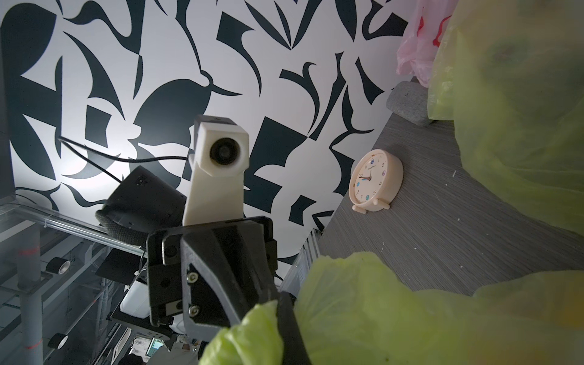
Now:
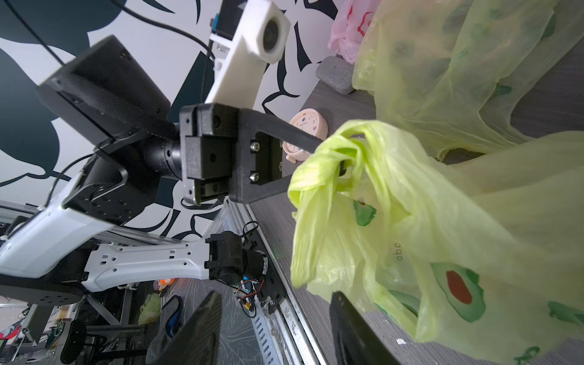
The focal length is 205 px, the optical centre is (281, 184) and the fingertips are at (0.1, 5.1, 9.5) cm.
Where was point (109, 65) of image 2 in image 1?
[125, 195]
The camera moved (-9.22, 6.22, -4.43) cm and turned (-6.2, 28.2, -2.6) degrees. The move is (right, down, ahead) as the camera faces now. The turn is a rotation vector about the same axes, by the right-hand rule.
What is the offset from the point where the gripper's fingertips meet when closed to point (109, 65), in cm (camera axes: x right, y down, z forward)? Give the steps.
Same point in image 1: (125, 195)
Lens distortion: small
With the camera's turn undone = (125, 195) rotated by (6.2, -28.2, 2.6) degrees = (-169, 155)
Parallax in x = -169 - 109 = -278 px
Pixels from centre = -169 - 281 = -450 px
Depth = (focal length * move right - pixels from centre * move ahead) / parallax = (205 * (-9.22) - (-450) * (-4.43)) / (-278) = (-1890.1 - 1993.5) / (-278) = -3883.6 / (-278) = 14.0 cm
Right of the camera ≈ -11.8 cm
Down from the camera ≈ -7.6 cm
Offset = (right, down, depth) - fingertips = (-11.8, -7.6, 14.0) - (0.1, 5.1, 9.5) = (-11.9, -12.7, 4.5) cm
Is that point where the fingertips would close? no
